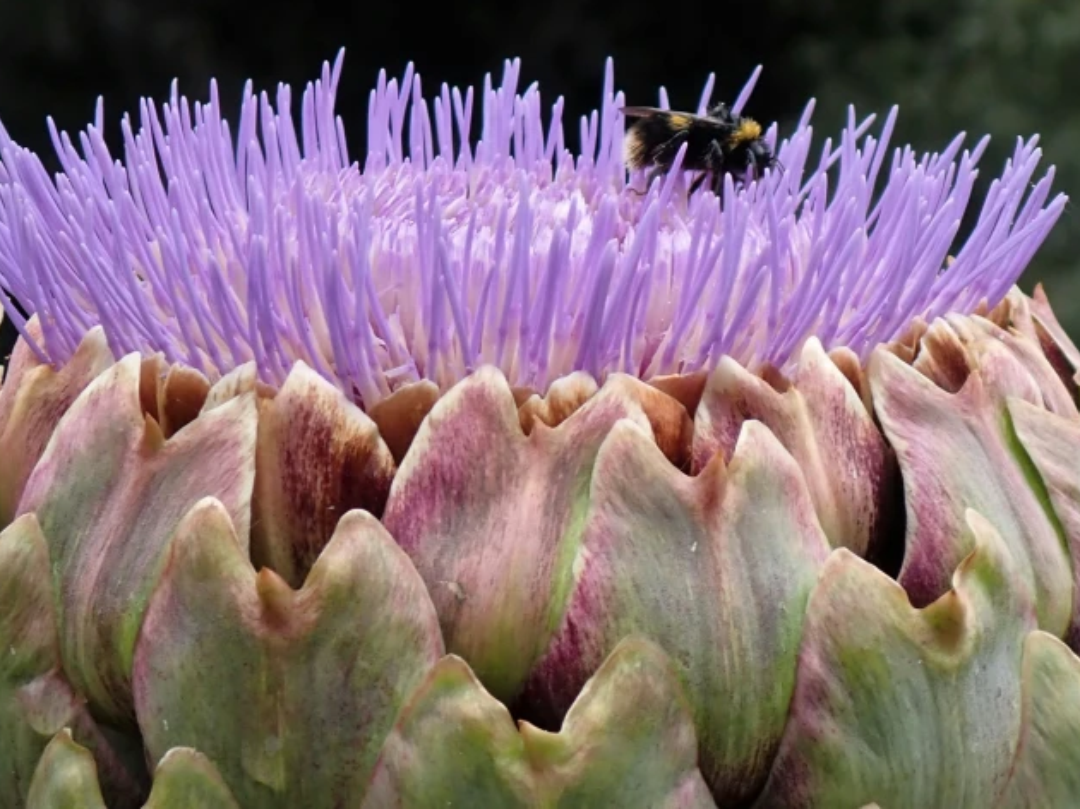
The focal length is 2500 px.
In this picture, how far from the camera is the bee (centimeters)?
26.8 centimetres
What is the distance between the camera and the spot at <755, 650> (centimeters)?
21.0 centimetres
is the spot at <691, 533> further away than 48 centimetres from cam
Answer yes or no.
no
